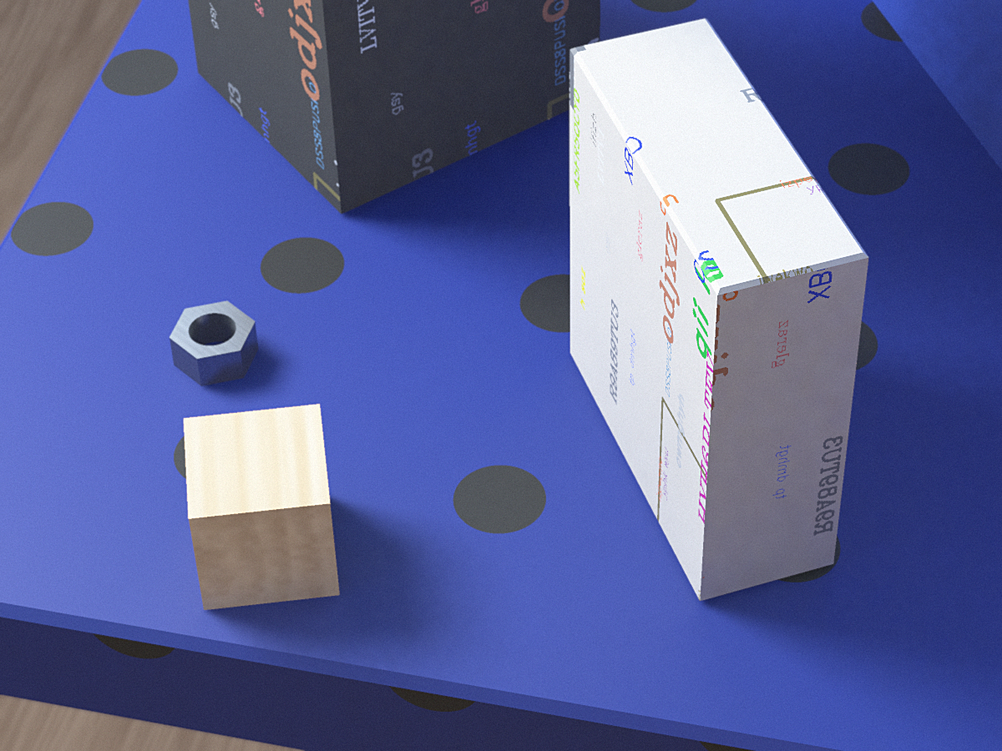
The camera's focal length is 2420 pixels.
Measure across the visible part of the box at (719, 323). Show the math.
True span: about 10.7 cm
Opposite edges: (719, 37), (719, 595)
Span in pixels = 595 - 37 = 558 px
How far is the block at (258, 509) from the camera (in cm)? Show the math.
True span: about 3.7 cm
Opposite edges: (248, 411), (268, 601)
Span in pixels = sqrt((268 - 248)^2 + (601 - 411)^2) = 191 px
Depth = focal length * true span / span in pixels = 2420 * 3.7 / 191 = 46.9 cm
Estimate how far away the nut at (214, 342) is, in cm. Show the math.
True span: about 1.8 cm
Opposite edges: (172, 351), (256, 335)
Span in pixels = sqrt((256 - 172)^2 + (351 - 335)^2) = 86 px
Depth = focal length * true span / span in pixels = 2420 * 1.8 / 86 = 50.7 cm
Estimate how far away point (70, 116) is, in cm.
179.1
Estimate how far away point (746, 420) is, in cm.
43.6
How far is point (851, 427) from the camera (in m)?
0.502
